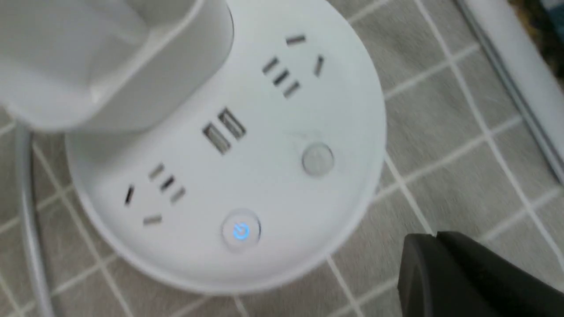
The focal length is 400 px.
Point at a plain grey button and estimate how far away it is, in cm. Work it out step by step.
Location: (317, 158)
Edges: (303, 167), (332, 152)
Size in pixels = √((332 - 303)² + (167 - 152)²) = 33 px
True size ≈ 1.3 cm
Distance from the camera = focal length · true size / size in pixels = 400 · 1.3 / 33 = 15.8 cm
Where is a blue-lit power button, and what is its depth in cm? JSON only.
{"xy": [241, 230], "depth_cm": 16.2}
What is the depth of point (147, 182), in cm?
16.3
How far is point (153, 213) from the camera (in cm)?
16.4
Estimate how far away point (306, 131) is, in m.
0.16
